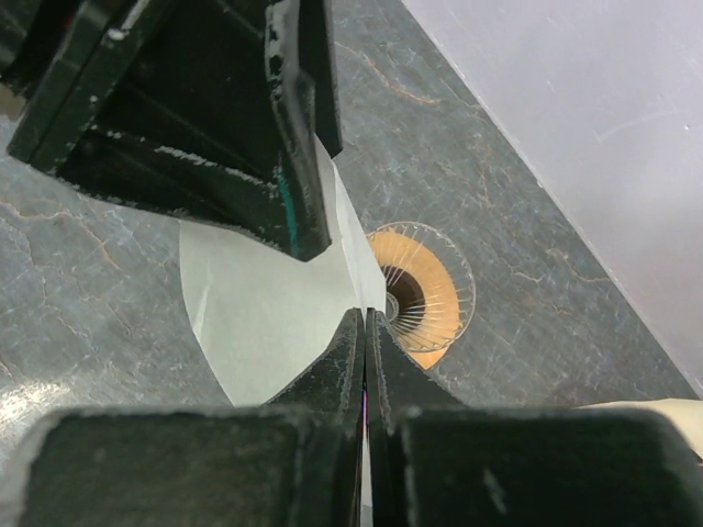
Hey, which is nearer the camera, the surface at (131, 97) or the surface at (595, 399)?
the surface at (131, 97)

closest to cam between the surface at (47, 373) and the surface at (266, 279)?
the surface at (266, 279)

The surface at (300, 361) or the surface at (544, 306): which one is farther away from the camera?
the surface at (544, 306)

What's the distance to the surface at (566, 121) from the camera position?
59.3 centimeters

